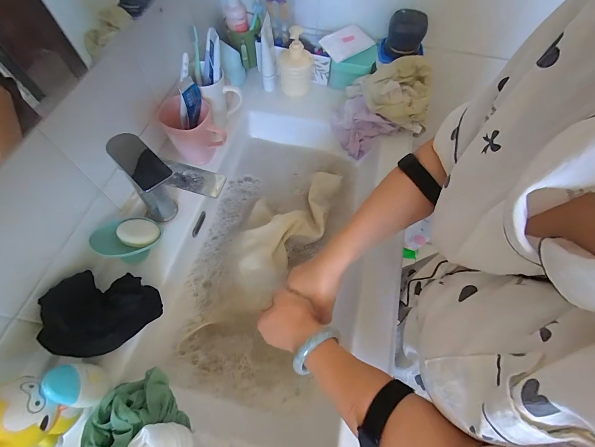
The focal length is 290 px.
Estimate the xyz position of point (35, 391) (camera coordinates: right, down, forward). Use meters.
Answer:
(-0.287, 0.184, 0.318)

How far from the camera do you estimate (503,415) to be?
6.54 inches

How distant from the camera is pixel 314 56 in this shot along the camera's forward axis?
0.664 m

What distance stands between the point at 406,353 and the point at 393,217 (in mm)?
215

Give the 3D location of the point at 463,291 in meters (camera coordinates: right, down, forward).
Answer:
(0.161, 0.066, 0.282)

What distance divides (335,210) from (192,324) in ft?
1.195

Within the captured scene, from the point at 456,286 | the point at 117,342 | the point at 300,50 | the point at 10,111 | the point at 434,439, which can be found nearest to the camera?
the point at 434,439

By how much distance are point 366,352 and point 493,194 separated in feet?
0.999

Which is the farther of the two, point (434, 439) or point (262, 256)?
point (262, 256)

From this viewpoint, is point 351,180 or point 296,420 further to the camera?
point 351,180

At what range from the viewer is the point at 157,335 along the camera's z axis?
49.1 cm

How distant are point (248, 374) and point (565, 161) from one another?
49.0 centimetres

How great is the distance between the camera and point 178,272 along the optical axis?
55.9 cm

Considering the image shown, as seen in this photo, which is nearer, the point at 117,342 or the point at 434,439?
the point at 434,439

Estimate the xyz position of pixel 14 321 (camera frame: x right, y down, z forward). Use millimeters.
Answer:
(-365, 125, 373)

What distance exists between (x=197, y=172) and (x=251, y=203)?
221 mm

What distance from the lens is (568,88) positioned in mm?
199

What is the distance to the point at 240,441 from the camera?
388 millimetres

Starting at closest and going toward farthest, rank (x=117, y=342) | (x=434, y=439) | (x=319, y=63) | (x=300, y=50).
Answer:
(x=434, y=439) → (x=117, y=342) → (x=300, y=50) → (x=319, y=63)

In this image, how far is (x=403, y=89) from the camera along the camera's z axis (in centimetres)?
61.0

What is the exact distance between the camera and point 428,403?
28.6 cm

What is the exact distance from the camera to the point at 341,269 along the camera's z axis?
0.383 m

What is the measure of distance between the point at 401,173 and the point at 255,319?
13.75 inches
